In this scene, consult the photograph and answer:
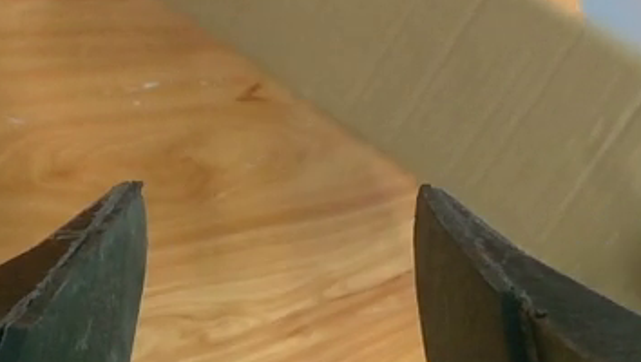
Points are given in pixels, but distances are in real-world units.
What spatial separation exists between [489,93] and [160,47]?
24.8cm

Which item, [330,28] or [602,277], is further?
[330,28]

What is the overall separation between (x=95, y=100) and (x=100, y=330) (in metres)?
0.29

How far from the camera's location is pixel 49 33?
371mm

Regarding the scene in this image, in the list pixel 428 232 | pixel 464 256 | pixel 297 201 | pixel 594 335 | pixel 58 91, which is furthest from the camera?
pixel 297 201

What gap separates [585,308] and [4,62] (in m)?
0.32

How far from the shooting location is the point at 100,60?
39.1 centimetres

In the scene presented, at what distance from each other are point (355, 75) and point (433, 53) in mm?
24

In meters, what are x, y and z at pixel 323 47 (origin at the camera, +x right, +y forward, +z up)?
(0.001, 0.233, 0.040)

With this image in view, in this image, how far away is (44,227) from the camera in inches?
14.20

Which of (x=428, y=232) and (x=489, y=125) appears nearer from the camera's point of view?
(x=428, y=232)

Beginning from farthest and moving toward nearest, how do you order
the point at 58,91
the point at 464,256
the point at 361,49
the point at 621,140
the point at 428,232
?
the point at 58,91 > the point at 361,49 > the point at 621,140 > the point at 428,232 > the point at 464,256

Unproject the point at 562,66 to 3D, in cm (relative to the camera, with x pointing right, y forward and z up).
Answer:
(6.4, 20.9, 3.1)

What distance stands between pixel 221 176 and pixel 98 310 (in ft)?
1.10

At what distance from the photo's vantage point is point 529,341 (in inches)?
3.34

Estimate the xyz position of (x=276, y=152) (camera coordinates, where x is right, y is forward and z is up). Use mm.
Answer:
(-28, 477, 18)

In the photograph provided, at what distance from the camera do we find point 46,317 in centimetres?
8.6

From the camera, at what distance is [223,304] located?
1.430 feet

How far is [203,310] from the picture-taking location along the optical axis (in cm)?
42.4

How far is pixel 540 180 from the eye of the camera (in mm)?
212

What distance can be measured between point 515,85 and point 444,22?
0.087 feet

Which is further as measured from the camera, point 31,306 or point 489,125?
point 489,125

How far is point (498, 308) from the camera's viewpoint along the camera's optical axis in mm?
94
